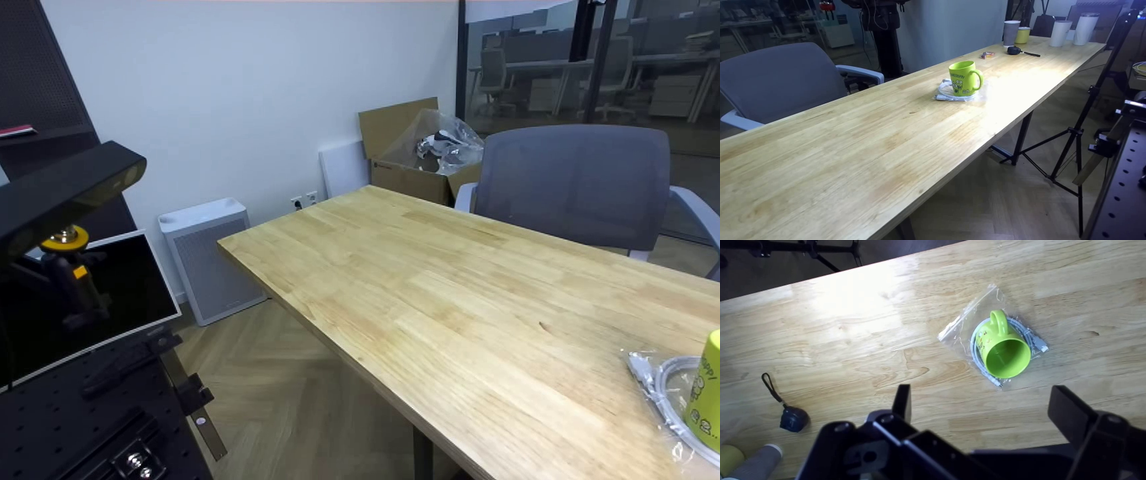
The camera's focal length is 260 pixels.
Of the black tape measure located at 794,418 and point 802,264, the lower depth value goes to the black tape measure located at 794,418.
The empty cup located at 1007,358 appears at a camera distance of 54.0 centimeters.
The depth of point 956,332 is 55.2 centimeters.
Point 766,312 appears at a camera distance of 58.5 centimeters.
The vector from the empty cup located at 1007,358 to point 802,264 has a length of 114.4 centimeters.
